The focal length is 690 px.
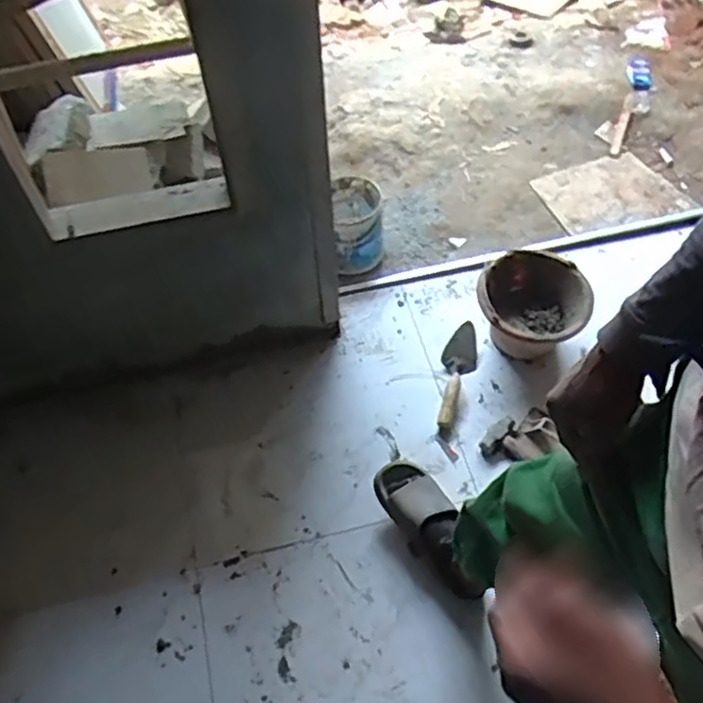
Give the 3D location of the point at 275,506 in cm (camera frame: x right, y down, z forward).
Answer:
(-16.3, 33.4, 149.3)

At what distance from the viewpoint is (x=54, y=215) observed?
134.3cm

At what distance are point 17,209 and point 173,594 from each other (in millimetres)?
792

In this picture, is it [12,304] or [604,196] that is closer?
[12,304]

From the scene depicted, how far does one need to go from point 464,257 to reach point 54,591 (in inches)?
51.75

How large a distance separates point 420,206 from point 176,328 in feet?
3.122

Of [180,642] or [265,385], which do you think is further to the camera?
[265,385]

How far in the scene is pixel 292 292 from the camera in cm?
162.1

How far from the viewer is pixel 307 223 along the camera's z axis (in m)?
1.534

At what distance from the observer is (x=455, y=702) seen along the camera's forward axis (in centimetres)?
126.7

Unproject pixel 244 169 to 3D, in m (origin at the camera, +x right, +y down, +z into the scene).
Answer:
(-0.204, -0.346, 1.320)

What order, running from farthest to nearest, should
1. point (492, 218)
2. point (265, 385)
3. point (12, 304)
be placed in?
point (492, 218), point (265, 385), point (12, 304)

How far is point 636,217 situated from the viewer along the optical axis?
212.7cm

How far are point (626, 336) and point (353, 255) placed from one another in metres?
1.319

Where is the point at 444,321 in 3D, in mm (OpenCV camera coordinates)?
(238, -76, 1774)

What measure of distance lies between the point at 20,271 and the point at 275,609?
80.8cm

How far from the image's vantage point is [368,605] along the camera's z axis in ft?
4.515

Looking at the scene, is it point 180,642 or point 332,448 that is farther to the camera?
point 332,448

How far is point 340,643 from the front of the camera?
4.376 feet

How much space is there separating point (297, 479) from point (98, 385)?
49.3 cm

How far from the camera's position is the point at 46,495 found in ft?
5.102

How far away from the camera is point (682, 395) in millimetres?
529

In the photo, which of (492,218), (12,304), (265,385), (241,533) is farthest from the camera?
(492,218)
